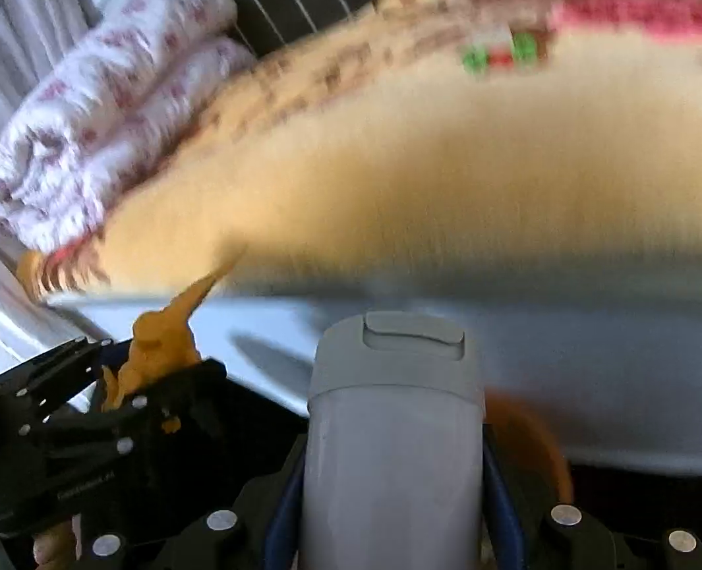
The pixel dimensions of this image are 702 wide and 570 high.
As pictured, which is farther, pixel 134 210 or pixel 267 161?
pixel 134 210

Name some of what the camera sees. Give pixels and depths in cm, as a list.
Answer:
- bed (458, 182): 17.1 cm
- brown bin (530, 439): 32.1 cm
- bottle (392, 505): 7.8 cm
- toy car (501, 54): 26.7 cm

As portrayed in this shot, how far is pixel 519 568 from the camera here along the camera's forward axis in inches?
2.33

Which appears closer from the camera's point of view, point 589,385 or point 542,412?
point 589,385

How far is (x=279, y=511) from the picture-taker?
79mm

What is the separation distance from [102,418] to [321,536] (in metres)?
0.11

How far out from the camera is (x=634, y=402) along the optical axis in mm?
277

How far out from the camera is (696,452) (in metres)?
0.30

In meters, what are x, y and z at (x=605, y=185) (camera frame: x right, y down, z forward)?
(0.098, -0.043, 0.134)

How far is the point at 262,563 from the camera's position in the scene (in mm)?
64

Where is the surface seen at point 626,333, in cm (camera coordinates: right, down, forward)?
(17.5, 2.6, 21.5)

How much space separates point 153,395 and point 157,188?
1.191ft

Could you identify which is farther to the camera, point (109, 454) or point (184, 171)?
point (184, 171)

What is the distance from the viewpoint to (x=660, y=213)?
0.12 meters

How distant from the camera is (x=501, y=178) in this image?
160mm

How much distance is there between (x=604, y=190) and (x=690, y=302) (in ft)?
0.26

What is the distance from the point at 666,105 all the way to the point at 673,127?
19 millimetres

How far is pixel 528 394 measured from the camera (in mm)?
339
